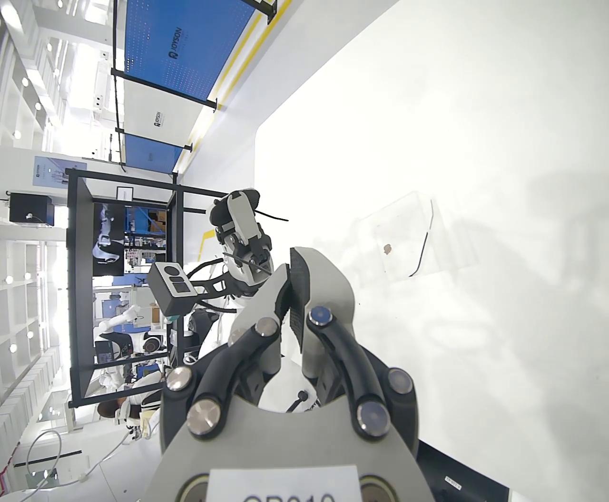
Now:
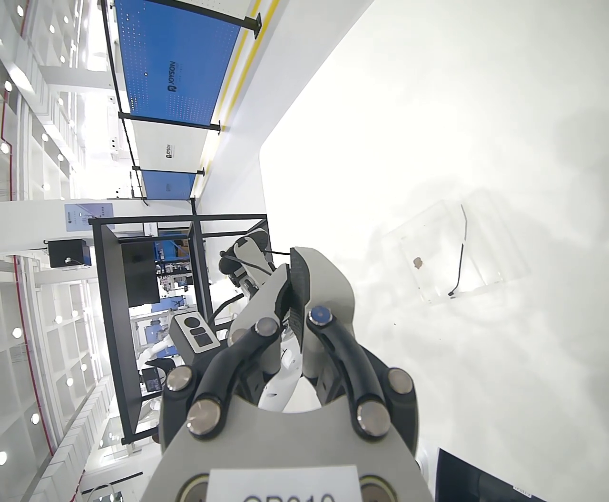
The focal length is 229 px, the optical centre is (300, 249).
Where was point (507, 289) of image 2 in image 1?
[458, 275]
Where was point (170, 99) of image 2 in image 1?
[169, 65]
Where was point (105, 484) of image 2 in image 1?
[40, 459]
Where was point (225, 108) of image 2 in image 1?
[225, 87]
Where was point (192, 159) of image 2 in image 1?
[181, 132]
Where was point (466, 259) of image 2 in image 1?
[427, 246]
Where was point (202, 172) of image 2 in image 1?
[190, 148]
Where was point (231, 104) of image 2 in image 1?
[232, 83]
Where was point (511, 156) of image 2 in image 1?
[477, 163]
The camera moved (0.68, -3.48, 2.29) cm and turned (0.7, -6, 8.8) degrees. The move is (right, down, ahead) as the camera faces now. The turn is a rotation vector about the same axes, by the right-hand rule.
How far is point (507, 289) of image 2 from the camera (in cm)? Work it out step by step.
Match in image 1: (458, 275)
Lens distortion: too large to triangulate
Depth by eye ≈ 20.7 cm
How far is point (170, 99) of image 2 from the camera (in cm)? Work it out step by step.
Match in image 1: (169, 65)
Lens distortion: too large to triangulate
Depth by eye ≈ 209.8 cm
